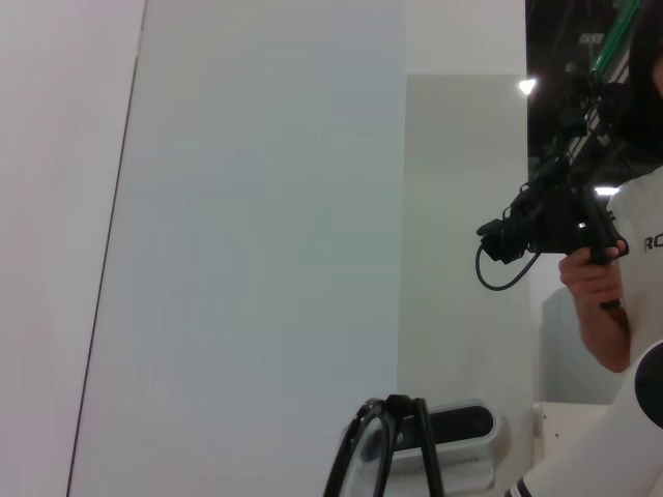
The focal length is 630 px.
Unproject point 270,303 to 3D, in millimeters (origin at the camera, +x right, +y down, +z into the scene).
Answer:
(-69, 67, 813)

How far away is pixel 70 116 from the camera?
2.433 ft

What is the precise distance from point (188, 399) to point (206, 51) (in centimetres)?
49.7

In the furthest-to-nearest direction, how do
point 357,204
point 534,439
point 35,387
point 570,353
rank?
1. point 570,353
2. point 534,439
3. point 357,204
4. point 35,387

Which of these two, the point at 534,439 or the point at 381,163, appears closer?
the point at 381,163

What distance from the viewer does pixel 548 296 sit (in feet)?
9.96

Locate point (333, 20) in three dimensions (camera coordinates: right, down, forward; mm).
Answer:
(13, -344, 940)

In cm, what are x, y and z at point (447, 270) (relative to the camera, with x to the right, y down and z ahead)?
(34.8, 5.4, 179.2)

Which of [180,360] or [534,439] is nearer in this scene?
[180,360]

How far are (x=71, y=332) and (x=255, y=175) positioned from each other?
0.31 meters

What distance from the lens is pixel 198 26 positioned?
3.076 feet

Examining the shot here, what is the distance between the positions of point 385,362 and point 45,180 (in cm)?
44.9

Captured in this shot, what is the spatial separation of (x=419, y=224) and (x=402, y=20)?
0.95 m

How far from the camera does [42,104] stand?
2.237 ft

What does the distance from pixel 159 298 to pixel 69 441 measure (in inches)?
7.79

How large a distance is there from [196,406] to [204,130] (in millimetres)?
377

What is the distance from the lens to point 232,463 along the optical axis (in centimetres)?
75.7

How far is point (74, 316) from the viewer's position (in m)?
0.77

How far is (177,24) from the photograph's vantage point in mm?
939

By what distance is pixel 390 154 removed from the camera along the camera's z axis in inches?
34.40

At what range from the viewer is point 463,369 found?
5.572 ft

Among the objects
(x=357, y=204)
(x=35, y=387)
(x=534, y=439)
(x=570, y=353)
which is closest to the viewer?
(x=35, y=387)

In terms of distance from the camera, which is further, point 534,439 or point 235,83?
point 534,439
